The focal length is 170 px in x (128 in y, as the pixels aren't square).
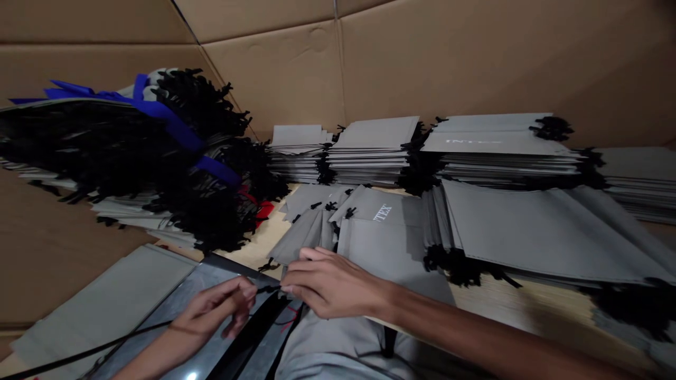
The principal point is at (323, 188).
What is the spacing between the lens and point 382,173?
39.7 centimetres

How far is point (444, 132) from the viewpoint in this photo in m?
0.39

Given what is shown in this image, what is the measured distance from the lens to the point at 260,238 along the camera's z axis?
37.4cm

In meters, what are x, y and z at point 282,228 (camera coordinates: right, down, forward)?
(-0.095, 0.126, 0.389)

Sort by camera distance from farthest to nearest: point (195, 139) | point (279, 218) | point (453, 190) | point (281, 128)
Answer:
point (281, 128) → point (279, 218) → point (453, 190) → point (195, 139)

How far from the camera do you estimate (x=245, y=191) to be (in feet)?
1.25

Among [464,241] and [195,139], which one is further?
[195,139]

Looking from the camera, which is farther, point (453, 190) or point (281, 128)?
point (281, 128)

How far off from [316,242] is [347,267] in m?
0.09

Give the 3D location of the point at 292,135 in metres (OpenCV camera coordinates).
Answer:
(-0.101, -0.238, 0.566)

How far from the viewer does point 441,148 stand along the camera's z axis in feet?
1.08

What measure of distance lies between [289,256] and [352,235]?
0.13 meters

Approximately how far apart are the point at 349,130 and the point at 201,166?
39.2cm

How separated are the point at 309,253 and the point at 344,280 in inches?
2.80

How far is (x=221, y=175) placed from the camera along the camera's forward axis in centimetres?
31.4

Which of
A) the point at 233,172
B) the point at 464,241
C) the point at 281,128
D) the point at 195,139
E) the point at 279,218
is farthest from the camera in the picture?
the point at 281,128

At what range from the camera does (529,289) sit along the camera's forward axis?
0.745 ft

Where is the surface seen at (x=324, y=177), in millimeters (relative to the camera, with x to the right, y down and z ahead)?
(4, -43, 482)

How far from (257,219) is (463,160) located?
47.6 centimetres

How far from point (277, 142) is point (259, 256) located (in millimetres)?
465

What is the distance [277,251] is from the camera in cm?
30.9

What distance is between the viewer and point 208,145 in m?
0.29
